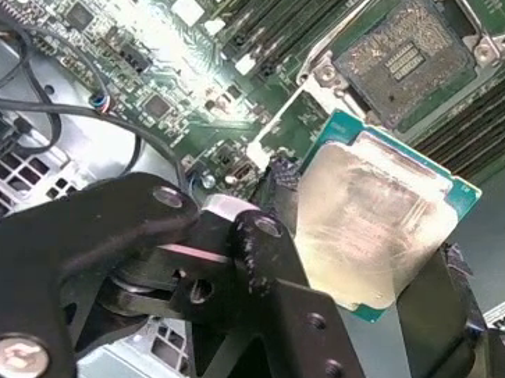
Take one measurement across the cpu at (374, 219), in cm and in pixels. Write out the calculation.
Actual span: about 4.3 cm
Endpoints: (304, 161), (425, 262)
Span in pixels = sqrt((425 - 304)^2 + (262 - 161)^2) = 158 px
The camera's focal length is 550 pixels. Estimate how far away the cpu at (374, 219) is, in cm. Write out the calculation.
Depth = focal length * actual span / span in pixels = 550 * 4.3 / 158 = 15.0 cm
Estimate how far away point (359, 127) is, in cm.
13.5
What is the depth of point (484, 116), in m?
0.312
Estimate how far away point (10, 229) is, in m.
0.077
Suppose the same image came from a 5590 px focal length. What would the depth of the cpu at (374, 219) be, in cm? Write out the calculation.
Depth = focal length * actual span / span in pixels = 5590 * 4.3 / 158 = 152.1 cm
